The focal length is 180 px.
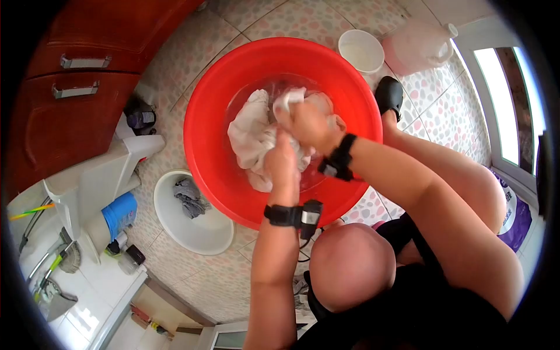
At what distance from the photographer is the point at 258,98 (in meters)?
0.448

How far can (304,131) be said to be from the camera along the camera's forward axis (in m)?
0.304

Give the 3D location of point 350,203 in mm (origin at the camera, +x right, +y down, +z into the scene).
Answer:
(184, 71, 422)

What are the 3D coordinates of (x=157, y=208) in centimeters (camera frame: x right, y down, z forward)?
(-45.3, 12.3, 55.5)

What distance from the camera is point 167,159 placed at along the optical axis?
63.2cm

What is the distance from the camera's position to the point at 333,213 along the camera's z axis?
0.439 m

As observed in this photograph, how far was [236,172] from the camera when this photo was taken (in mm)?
519

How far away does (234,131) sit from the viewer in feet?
1.479

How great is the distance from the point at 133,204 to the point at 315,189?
932 mm

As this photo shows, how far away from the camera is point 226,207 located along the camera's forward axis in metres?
0.468

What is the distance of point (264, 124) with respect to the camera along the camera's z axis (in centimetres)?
46.8

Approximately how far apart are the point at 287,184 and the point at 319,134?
0.103 metres

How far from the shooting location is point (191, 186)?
582 mm

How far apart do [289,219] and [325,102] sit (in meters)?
0.313

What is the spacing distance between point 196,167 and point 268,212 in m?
0.256

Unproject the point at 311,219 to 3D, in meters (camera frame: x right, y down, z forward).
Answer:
(0.056, 0.074, 0.293)

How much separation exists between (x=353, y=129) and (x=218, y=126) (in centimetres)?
35.8

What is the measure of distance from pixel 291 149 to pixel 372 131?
0.676 feet
